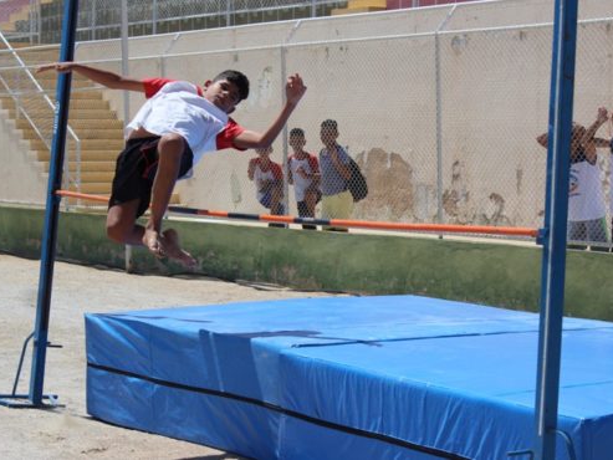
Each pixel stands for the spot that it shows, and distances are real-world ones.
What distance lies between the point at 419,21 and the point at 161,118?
1081cm

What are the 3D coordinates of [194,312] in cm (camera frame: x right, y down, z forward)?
(-64, 48, 785)

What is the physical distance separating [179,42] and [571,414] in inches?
670

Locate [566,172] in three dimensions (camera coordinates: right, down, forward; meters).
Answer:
(0.94, -0.21, 4.95)

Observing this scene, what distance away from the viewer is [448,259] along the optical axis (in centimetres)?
1355

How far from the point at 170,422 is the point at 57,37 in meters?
17.4

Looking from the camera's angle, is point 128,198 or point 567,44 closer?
point 567,44

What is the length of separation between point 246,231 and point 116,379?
26.7 ft

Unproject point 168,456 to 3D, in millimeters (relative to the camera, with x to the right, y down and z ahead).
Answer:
(-705, 1160, 6966)

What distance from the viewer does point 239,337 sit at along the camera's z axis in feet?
21.9

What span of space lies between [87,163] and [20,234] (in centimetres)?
165

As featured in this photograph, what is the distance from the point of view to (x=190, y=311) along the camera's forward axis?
311 inches

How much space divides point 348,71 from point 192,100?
1003 cm

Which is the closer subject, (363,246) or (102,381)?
(102,381)

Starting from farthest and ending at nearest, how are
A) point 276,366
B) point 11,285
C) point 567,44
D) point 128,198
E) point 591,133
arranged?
point 11,285
point 591,133
point 128,198
point 276,366
point 567,44

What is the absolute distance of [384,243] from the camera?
1426cm

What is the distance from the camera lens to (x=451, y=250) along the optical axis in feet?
44.4

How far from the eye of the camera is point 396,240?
14111 mm

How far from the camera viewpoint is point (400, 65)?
16.4 meters

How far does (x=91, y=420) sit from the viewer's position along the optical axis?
7895 mm

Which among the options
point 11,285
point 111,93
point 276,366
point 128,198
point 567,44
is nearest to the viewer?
point 567,44

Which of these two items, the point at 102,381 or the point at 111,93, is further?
the point at 111,93

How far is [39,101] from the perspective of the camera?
21389 mm
